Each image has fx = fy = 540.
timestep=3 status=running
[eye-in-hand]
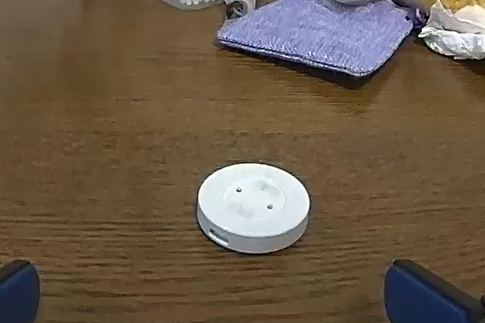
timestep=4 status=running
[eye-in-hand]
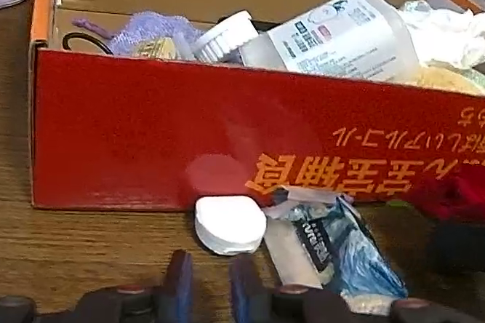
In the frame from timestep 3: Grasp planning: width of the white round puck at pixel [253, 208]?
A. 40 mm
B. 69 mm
A
